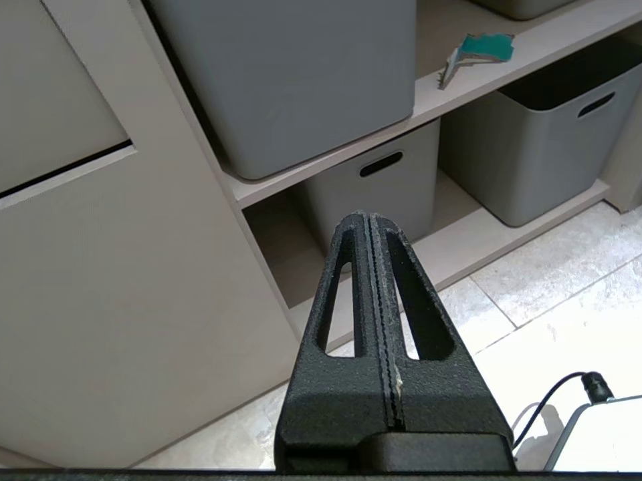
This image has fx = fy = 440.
Need depth of the spot at pixel (82, 312) from the camera. Reply in plain English. -> In this image, the depth of the spot at pixel (82, 312) is roughly 49.4cm.
Depth of the spot at pixel (602, 119) from the viewer? Reply in plain English. -> The spot at pixel (602, 119) has a depth from the camera of 74.9cm.
The spot at pixel (601, 210) from the spot at pixel (82, 312), distance? Reply in plain English. -> The spot at pixel (82, 312) lies at a distance from the spot at pixel (601, 210) of about 101.7cm.
Who's farther from the camera here, the spot at pixel (73, 96) or the spot at pixel (454, 143)? Reply in plain English. -> Between the spot at pixel (454, 143) and the spot at pixel (73, 96), the one that lies farther from the camera is the spot at pixel (454, 143).
what is distance of the spot at pixel (601, 210) to the camera
Reply in plain English. -> The z-distance from the camera to the spot at pixel (601, 210) is 95.2cm.
